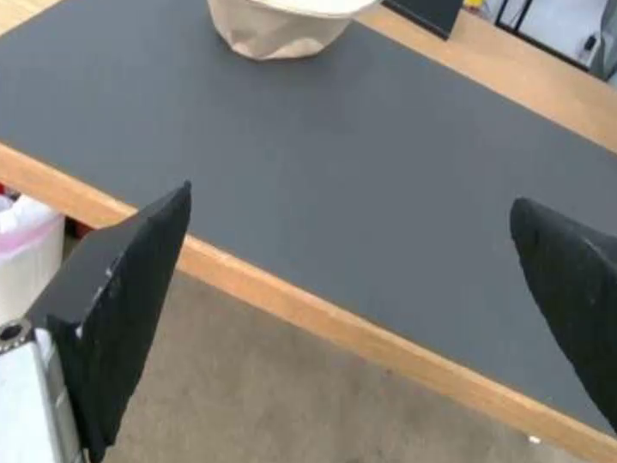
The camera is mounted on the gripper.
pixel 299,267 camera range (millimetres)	287
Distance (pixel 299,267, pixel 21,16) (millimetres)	289
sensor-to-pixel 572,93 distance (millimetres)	665
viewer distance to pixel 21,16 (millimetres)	352
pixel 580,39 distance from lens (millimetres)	2591
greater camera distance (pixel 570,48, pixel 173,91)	pixel 570,48
